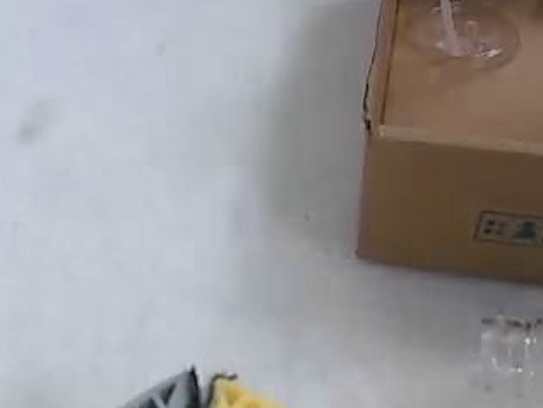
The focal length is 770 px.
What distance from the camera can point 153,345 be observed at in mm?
244

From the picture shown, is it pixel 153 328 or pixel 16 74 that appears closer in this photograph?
pixel 153 328

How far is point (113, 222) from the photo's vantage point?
279 mm

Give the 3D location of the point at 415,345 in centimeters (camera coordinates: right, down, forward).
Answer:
(4.5, 4.4, 23.9)

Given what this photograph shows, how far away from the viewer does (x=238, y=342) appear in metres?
0.24

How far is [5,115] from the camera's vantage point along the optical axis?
1.048ft

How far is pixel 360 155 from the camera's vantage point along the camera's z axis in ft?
0.96

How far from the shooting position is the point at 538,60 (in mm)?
320

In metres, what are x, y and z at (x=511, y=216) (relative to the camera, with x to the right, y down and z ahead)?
(0.070, 0.004, 0.228)

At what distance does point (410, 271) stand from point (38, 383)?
125mm

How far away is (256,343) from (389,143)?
7.6cm

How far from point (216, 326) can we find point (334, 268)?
4.5 centimetres

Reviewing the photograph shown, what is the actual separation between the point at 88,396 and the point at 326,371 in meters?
0.07

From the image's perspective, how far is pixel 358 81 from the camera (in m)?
0.32

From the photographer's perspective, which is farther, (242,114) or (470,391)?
(242,114)

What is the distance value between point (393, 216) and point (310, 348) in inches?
1.90

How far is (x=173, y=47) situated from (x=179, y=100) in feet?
0.11

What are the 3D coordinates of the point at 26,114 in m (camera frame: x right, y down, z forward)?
(-0.101, -0.037, 0.320)

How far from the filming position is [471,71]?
318mm

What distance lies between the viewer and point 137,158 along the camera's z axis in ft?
0.98
